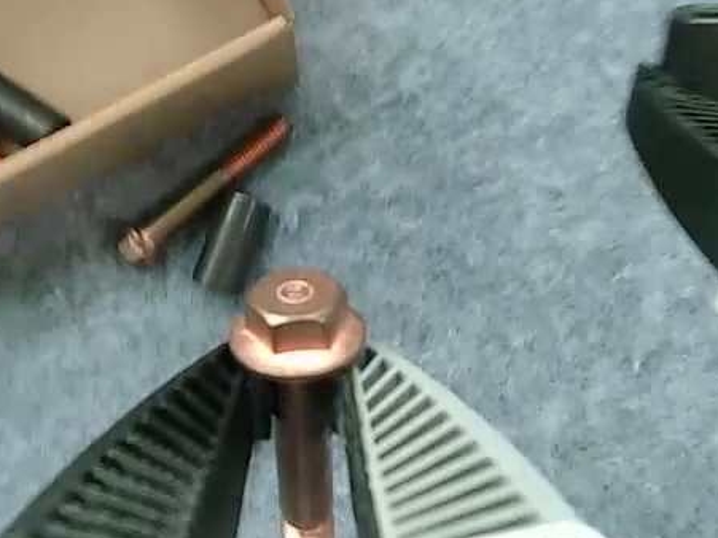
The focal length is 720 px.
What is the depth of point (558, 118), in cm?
26.3
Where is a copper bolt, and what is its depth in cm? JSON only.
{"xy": [140, 247], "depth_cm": 24.9}
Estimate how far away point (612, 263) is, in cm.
26.3
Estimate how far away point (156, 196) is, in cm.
26.5
